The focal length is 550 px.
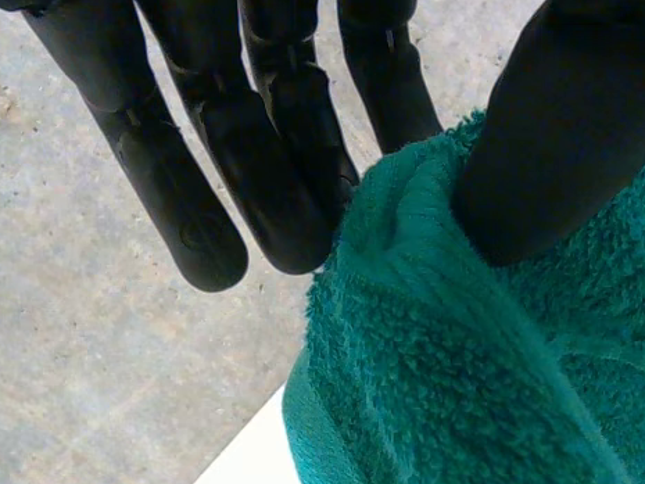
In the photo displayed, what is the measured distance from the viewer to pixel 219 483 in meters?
0.577

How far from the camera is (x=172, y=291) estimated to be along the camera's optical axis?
606 millimetres

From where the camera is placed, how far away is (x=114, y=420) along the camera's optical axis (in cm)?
59.6

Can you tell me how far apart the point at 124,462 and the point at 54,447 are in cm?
7.3

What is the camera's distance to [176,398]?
614mm

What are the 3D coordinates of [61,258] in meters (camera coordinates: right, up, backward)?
(-0.266, -0.018, -0.572)

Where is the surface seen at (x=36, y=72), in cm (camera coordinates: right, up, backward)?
(-27.7, 16.4, -55.7)

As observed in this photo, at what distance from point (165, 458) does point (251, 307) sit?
7.78 inches

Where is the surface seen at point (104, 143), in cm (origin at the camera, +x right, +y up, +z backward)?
(-22.2, 10.0, -57.8)

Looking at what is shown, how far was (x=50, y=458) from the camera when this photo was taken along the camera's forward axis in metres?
0.580

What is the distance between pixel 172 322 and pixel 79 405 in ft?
0.426

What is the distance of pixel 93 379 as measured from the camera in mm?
588

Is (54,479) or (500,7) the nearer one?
(54,479)

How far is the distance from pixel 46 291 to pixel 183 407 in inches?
7.50

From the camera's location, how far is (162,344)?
1.988 feet

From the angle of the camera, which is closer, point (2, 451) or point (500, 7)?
point (2, 451)

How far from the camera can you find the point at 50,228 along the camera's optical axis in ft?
1.862

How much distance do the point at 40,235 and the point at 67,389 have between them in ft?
0.537

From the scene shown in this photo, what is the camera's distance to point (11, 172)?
1.820ft

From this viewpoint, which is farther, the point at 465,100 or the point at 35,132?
the point at 465,100

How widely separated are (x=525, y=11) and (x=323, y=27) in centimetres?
27.7
